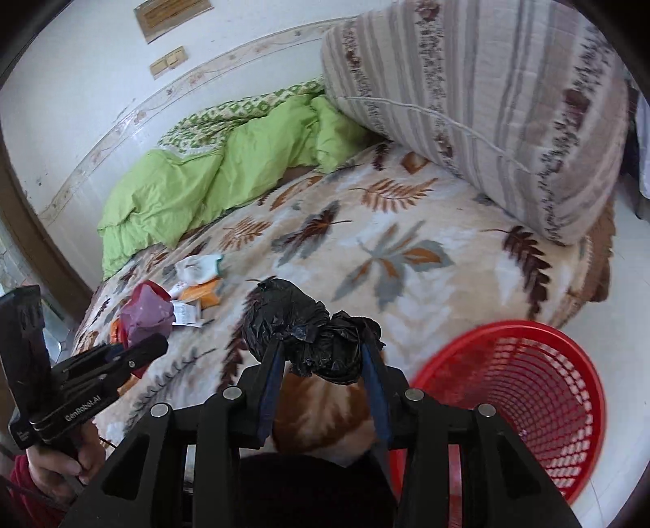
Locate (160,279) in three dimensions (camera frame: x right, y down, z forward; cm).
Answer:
(-41.2, -0.2, 54.8)

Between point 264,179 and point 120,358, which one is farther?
point 264,179

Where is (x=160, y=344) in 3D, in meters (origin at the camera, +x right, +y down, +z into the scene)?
(-0.130, 0.052, 0.167)

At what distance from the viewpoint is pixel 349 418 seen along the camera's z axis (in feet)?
0.708

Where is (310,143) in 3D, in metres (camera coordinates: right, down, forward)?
(-0.033, -0.428, 0.700)

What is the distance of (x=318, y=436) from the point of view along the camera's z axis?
21.6cm

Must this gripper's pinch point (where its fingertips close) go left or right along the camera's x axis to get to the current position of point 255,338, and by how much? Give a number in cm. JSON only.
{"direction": "left", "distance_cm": 3.5}

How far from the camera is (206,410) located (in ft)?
0.220

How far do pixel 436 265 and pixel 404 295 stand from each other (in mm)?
60

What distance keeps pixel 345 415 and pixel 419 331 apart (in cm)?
11.1

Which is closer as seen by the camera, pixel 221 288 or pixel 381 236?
pixel 381 236

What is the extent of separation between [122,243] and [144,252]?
0.344 ft

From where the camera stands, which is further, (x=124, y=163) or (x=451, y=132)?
(x=124, y=163)

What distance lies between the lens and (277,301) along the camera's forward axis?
13.3 cm

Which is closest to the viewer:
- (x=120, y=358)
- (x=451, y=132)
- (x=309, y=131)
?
(x=120, y=358)

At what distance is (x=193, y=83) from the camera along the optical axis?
0.689 meters

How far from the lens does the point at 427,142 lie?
1.348ft

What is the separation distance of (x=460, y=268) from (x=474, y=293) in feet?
0.125

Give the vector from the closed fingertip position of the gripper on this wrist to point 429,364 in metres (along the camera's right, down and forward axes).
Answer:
(0.094, 0.037, 0.066)

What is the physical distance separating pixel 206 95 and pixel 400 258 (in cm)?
103.3

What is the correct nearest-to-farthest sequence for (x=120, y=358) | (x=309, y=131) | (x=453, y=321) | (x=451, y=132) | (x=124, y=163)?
(x=120, y=358), (x=453, y=321), (x=451, y=132), (x=309, y=131), (x=124, y=163)

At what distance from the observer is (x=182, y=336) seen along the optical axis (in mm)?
356

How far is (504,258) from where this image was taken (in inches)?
9.65

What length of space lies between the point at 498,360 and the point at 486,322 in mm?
42

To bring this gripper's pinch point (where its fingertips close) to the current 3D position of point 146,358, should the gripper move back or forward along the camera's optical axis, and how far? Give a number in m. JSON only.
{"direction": "forward", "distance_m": 0.023}

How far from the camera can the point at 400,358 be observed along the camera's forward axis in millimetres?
226

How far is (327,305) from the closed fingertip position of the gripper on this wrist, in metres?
0.170
